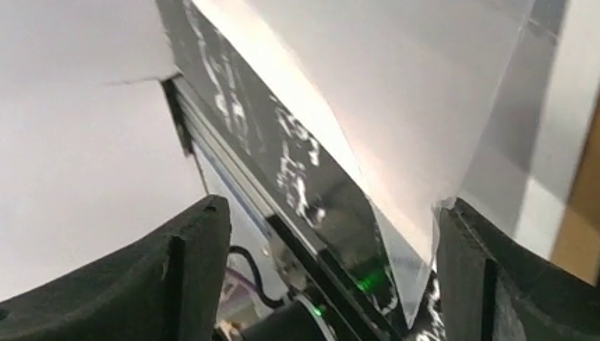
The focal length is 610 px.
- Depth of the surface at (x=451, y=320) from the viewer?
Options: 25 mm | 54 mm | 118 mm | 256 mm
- 118 mm
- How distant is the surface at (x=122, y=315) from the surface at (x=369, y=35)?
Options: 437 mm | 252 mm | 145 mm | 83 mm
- 145 mm
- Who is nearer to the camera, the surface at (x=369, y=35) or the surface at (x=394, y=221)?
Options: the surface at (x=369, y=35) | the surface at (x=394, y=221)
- the surface at (x=369, y=35)
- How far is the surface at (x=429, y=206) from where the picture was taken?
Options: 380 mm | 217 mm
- 217 mm
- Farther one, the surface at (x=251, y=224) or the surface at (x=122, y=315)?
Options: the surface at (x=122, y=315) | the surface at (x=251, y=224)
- the surface at (x=251, y=224)
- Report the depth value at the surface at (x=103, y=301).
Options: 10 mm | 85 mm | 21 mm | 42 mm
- 85 mm
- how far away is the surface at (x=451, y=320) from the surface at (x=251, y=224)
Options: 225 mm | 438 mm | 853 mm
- 438 mm
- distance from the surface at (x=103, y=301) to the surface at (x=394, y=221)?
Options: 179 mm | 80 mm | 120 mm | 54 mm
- 179 mm
